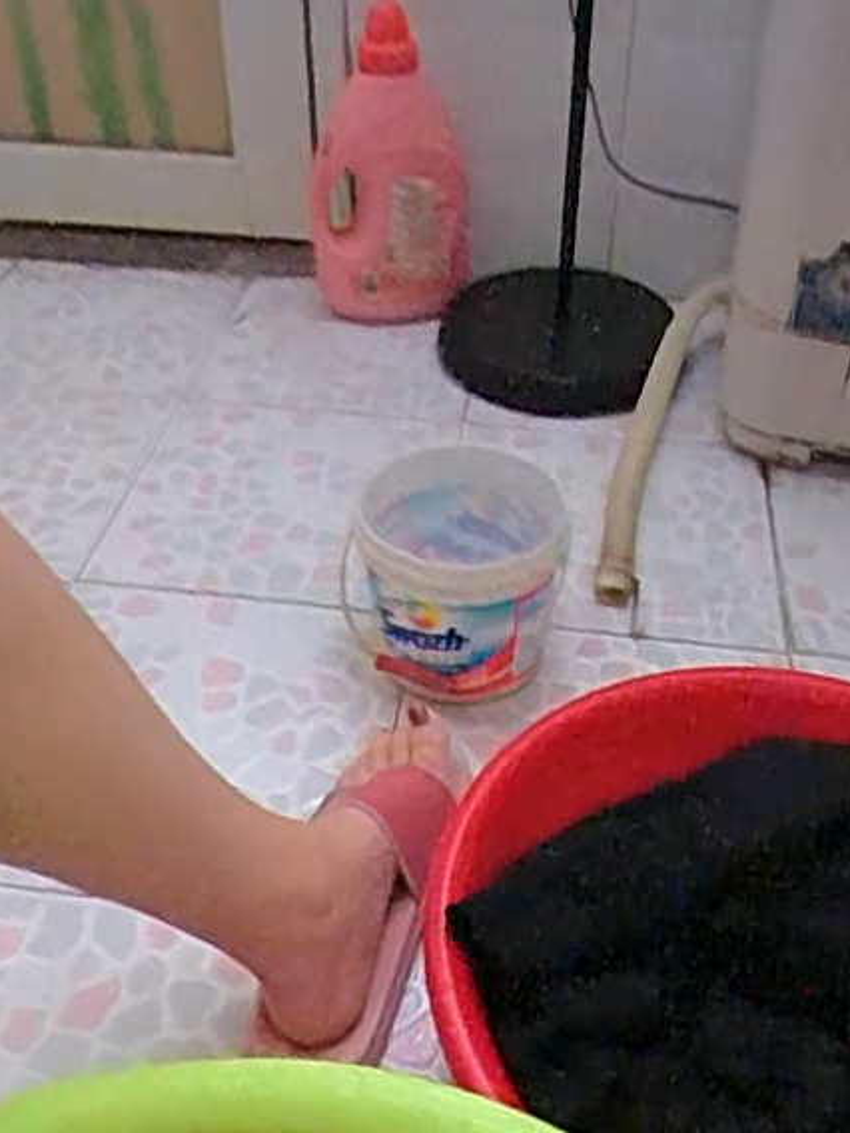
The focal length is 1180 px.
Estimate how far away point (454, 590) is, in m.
0.828
